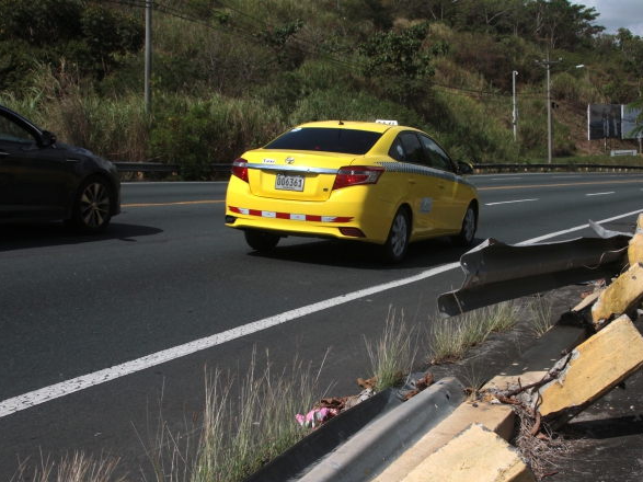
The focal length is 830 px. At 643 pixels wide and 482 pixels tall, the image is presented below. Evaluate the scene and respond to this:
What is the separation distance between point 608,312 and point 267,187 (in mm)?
4522

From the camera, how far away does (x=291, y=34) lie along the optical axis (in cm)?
5339

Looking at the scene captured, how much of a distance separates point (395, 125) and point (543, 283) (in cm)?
476

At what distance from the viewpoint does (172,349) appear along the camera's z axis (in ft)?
18.7

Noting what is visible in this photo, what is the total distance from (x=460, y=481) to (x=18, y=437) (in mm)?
2331

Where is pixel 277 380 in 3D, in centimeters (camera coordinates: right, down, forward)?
(-27, 86, 510)

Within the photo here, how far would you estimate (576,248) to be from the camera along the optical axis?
21.5 ft

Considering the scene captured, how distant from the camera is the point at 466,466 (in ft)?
9.36

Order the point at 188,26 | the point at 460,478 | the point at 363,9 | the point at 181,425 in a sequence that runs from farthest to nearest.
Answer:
the point at 363,9 → the point at 188,26 → the point at 181,425 → the point at 460,478

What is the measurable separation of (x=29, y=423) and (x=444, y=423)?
2121mm

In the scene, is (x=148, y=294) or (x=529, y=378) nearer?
(x=529, y=378)

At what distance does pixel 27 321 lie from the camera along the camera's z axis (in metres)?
6.28

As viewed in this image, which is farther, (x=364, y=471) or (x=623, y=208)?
(x=623, y=208)

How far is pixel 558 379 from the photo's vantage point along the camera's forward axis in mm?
4153

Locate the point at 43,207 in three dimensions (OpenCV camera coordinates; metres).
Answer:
(-3.32, -0.40, 9.93)

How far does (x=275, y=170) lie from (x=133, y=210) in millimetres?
5201

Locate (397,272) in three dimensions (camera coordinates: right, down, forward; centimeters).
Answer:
(86, 36, 943)

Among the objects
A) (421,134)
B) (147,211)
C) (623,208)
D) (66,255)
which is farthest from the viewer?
(623,208)

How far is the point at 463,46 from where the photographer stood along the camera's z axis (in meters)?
78.4

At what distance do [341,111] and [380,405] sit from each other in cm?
3723

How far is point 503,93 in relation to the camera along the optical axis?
248 feet

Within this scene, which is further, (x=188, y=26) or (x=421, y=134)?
(x=188, y=26)

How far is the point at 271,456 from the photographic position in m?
3.70
